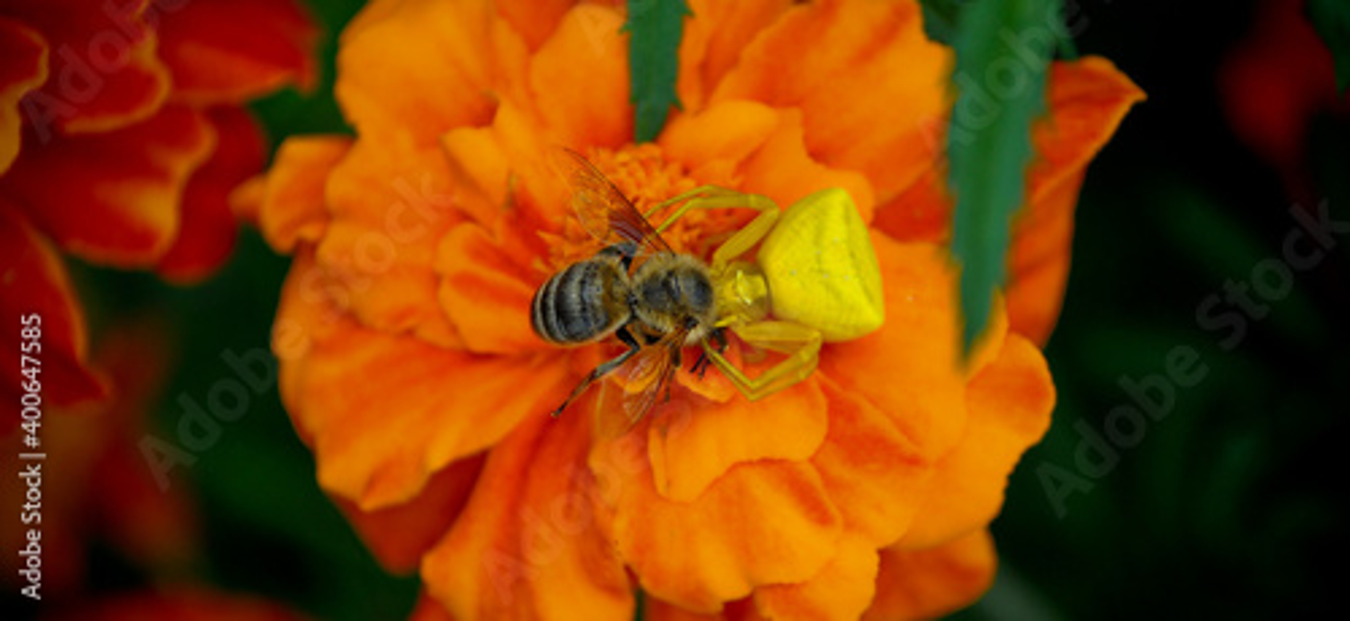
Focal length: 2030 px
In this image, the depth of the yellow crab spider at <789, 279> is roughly 13 cm.
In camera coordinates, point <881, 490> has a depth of 12 cm.
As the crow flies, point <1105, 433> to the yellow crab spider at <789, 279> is 3 cm.
